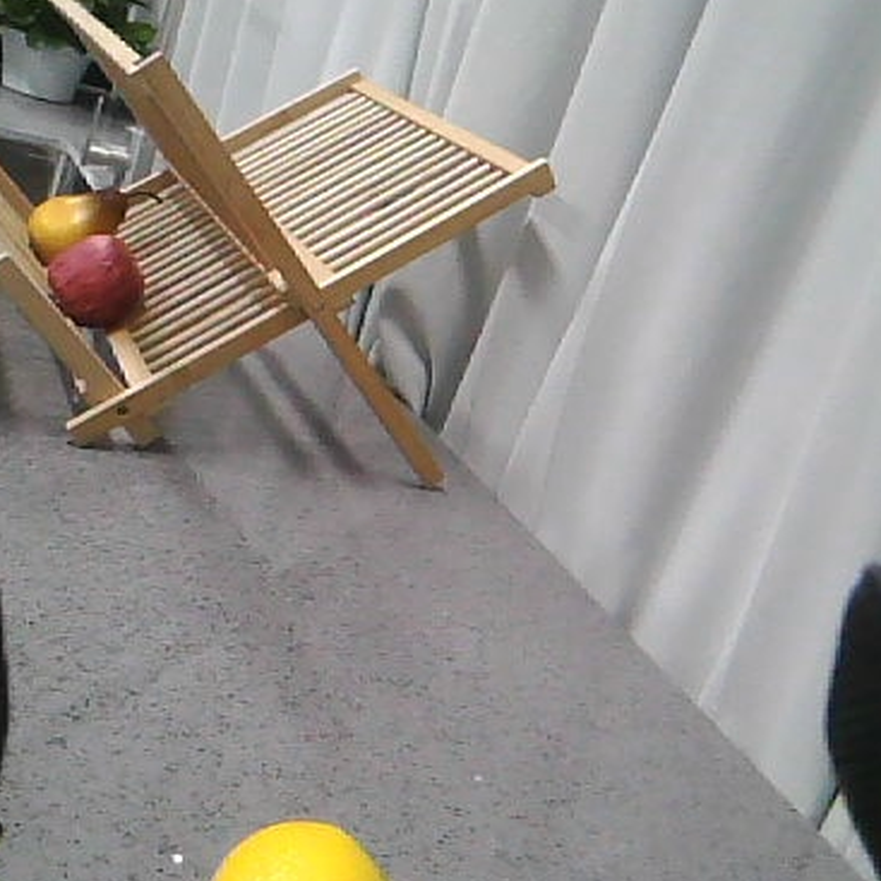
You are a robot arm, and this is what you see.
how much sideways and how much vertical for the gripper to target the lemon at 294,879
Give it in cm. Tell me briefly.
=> Move 4.4 cm left and 22.4 cm down.
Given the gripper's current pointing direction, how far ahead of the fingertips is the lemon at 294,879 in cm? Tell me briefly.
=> 19.3 cm more.
